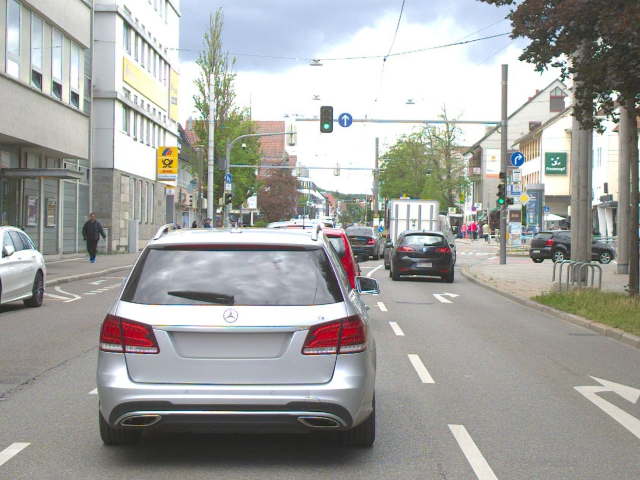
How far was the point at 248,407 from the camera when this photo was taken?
8.86 meters

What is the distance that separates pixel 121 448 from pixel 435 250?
1255 inches

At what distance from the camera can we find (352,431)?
8960mm

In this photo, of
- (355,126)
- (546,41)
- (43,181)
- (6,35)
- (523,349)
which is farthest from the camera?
(355,126)

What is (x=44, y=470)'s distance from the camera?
30.9ft

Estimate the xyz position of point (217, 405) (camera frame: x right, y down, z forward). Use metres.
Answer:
(-0.61, 0.97, 8.87)

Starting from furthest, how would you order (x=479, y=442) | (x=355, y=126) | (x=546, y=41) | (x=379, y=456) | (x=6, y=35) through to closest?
1. (x=355, y=126)
2. (x=6, y=35)
3. (x=546, y=41)
4. (x=479, y=442)
5. (x=379, y=456)

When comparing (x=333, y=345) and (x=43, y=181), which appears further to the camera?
(x=43, y=181)

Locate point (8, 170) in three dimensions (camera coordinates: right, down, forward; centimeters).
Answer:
(-919, -202, 4417)

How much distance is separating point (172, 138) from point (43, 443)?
223 feet

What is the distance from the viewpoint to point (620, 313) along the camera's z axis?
24.5 m

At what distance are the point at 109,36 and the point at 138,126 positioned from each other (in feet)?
17.8

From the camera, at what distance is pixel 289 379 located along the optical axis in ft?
29.3

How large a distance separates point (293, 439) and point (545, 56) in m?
21.2

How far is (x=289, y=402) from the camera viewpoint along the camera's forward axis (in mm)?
8871

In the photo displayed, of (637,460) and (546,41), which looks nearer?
(637,460)

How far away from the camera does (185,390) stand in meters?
8.96

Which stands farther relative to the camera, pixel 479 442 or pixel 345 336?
pixel 479 442

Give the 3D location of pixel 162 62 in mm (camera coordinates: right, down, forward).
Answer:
(-7661, -8575, 72967)

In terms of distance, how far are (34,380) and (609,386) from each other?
5.64 m

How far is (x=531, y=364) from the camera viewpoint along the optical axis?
55.4 feet

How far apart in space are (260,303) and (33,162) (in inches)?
1560

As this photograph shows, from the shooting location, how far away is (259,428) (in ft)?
29.3
